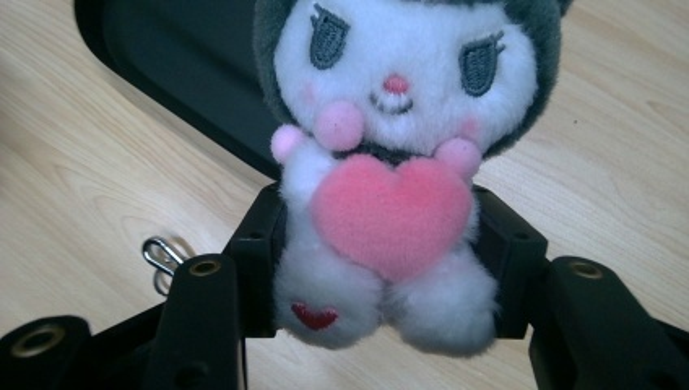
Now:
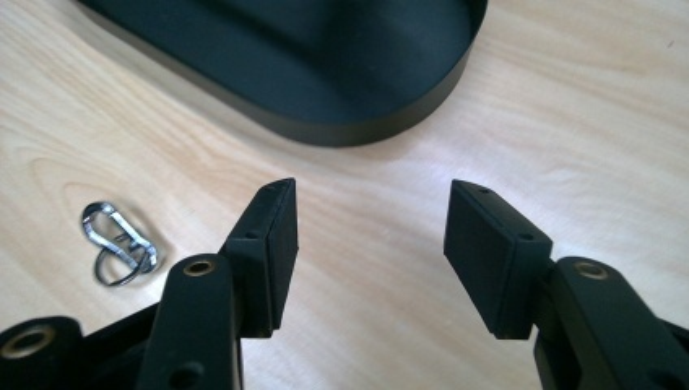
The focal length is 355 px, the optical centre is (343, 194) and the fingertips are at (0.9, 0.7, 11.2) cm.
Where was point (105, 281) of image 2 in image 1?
[162, 291]
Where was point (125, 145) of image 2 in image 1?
[165, 187]
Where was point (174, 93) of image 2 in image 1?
[199, 146]
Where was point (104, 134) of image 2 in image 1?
[148, 177]
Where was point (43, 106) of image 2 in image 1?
[97, 152]
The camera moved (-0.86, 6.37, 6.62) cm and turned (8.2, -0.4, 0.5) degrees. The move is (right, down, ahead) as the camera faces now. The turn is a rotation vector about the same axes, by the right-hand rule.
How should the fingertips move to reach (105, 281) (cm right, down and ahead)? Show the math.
Match in image 1: (162, 291)
Lens distortion: small
With the camera's turn undone = (162, 291) rotated by (-8.2, 0.4, -0.5) degrees = (157, 349)
Disparity in y = 349 − 281 = 68 px
Pixels from centre = 349 − 194 = 155 px
Depth = (focal length × move down − pixels from centre × move ahead) ÷ disparity = (355 × 6.37 − 155 × 6.62) ÷ 68 = (2261.35 − 1026.1) ÷ 68 = 1235.25 ÷ 68 = 18.2 cm
Right of the camera ≈ -12.4 cm
Down from the camera ≈ 4.5 cm
From the fingertips = (right, down, depth) − fingertips = (-12.4, 4.5, 18.2) − (0.9, 0.7, 11.2) = (-13.3, 3.8, 7.0) cm
Between the fingers? no
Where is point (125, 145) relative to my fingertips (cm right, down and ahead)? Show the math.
Match in image 1: (165, 187)
Lens distortion: small
With the camera's turn undone = (165, 187) rotated by (-8.2, 0.4, -0.5) degrees = (167, 240)
Disparity in y = 240 − 145 = 95 px
Pixels from centre = 240 − 194 = 46 px
Depth = (focal length × move down − pixels from centre × move ahead) ÷ disparity = (355 × 6.37 − 46 × 6.62) ÷ 95 = (2261.35 − 304.52) ÷ 95 = 1956.83 ÷ 95 = 20.6 cm
Right of the camera ≈ -12.8 cm
Down from the camera ≈ -2.9 cm
From the fingertips = (right, down, depth) − fingertips = (-12.8, -2.9, 20.6) − (0.9, 0.7, 11.2) = (-13.7, -3.6, 9.4) cm
Between the fingers? no
